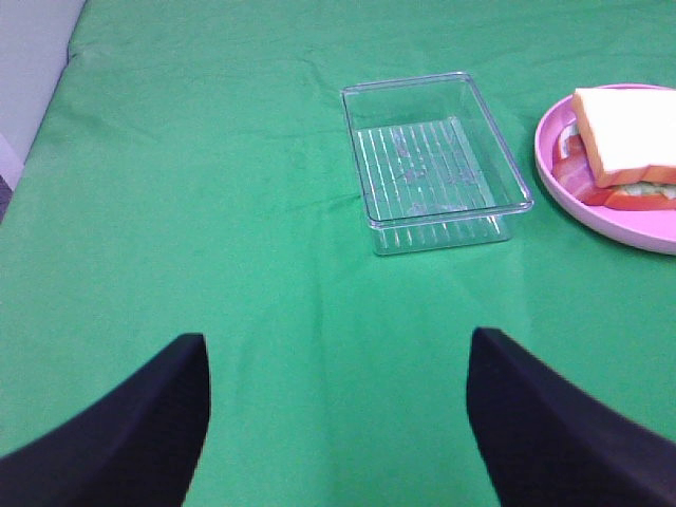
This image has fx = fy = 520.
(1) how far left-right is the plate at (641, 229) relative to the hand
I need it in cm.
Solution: right by 26.4 cm
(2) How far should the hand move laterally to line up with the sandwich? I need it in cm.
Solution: right by 23.7 cm
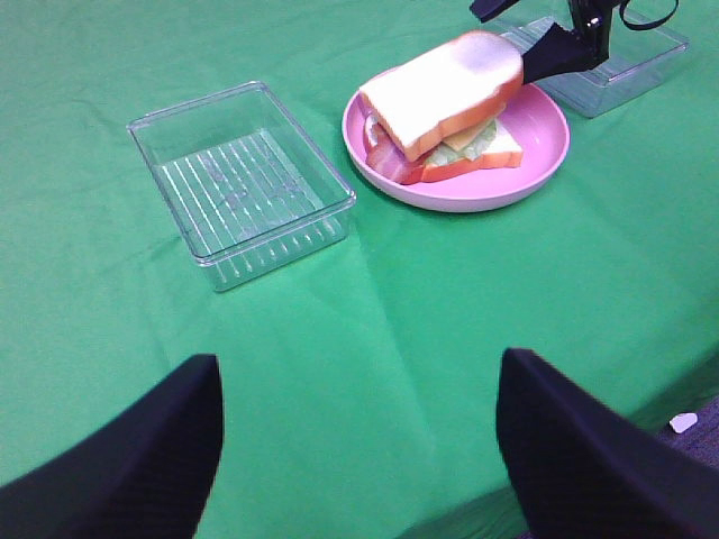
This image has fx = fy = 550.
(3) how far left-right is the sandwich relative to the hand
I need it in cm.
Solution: right by 6.9 cm
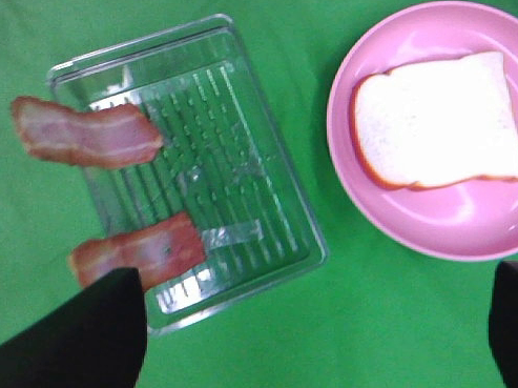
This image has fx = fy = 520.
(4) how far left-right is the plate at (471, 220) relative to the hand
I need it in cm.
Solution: right by 12.9 cm
